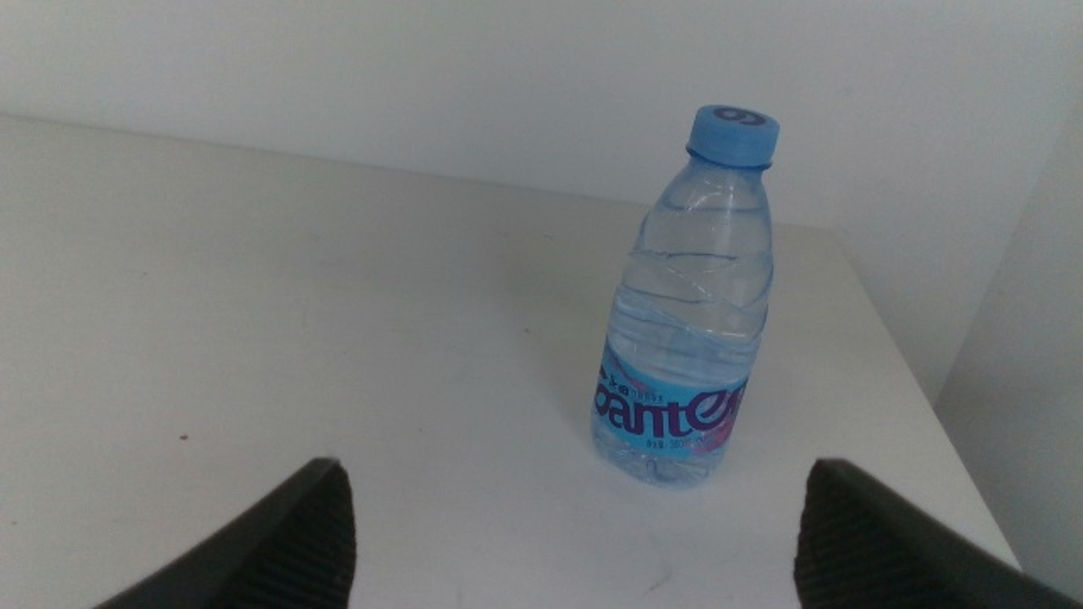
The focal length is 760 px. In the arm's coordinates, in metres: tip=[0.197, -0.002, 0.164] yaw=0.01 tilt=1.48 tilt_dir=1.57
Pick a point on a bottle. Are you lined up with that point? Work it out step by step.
Bottle: pixel (689, 298)
Going straight down, the gripper lands: below the image
Error right in the image ≈ 0.056 m
Error up in the image ≈ 0.177 m
Image right, in the arm's axes = (cos(yaw), sin(yaw)) = (cos(0.01), sin(0.01)) = (1.000, 0.010)
Image up, in the arm's axes = (-sin(yaw), cos(yaw)) = (-0.010, 1.000)
Move = error right * image right + error up * image up = 0.056 * (1.000, 0.010) + 0.177 * (-0.010, 1.000) = (0.054, 0.178) m
Target = tip + move = (0.197, -0.002) + (0.054, 0.178) = (0.251, 0.176) m
Length of the move = sqrt(0.054^2 + 0.178^2) = 0.186 m
Lined up (within 0.02 m)? 0.186 >= 0.02, so no
